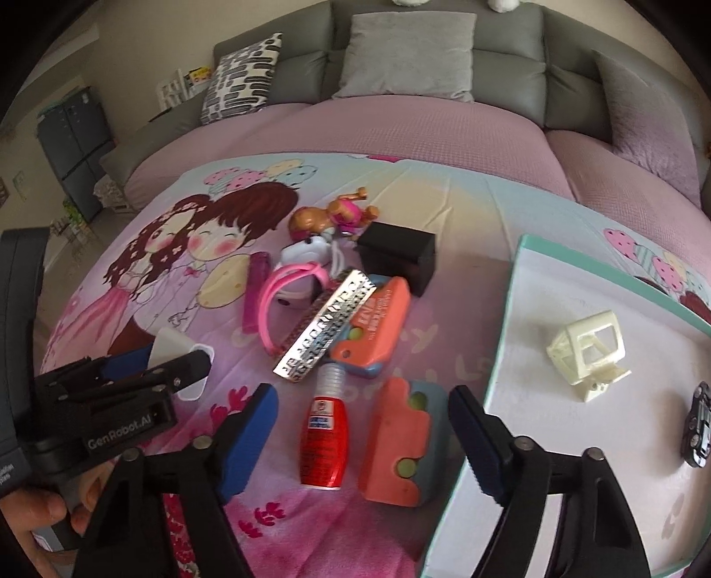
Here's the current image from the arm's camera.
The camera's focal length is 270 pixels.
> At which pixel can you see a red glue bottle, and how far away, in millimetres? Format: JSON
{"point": [322, 440], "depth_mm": 133}
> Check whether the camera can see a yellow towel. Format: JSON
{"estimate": false}
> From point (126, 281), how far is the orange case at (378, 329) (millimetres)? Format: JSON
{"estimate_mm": 337}
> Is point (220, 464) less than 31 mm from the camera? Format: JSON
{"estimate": false}
